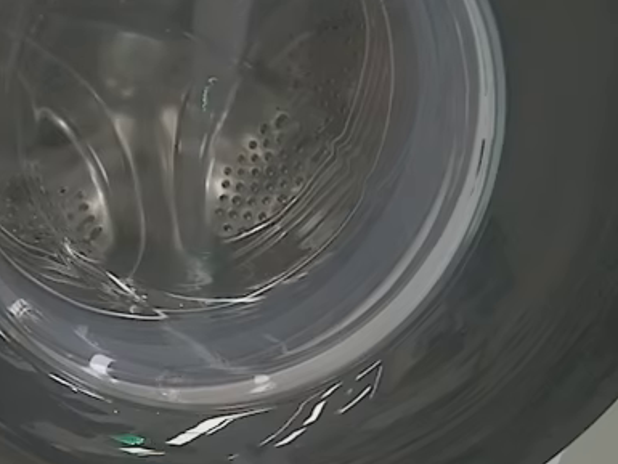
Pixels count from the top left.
> Depth to the surface at column 374, row 262, please. A rough figure will do.
about 55 cm
> What's the camera's distance to the surface at column 344, row 89? A rough figure will do.
about 52 cm
> Find the depth of the surface at column 276, row 24. A rough figure will do.
about 50 cm
> Give the depth of the surface at column 109, row 302 relative to the camera. A rough figure will do.
about 52 cm
> Tell me the distance from the viewpoint to the surface at column 161, row 448. A rough figure will do.
about 50 cm
> Q: distance between the surface at column 161, row 448 and the surface at column 109, row 302? A rough figure will do.
about 11 cm
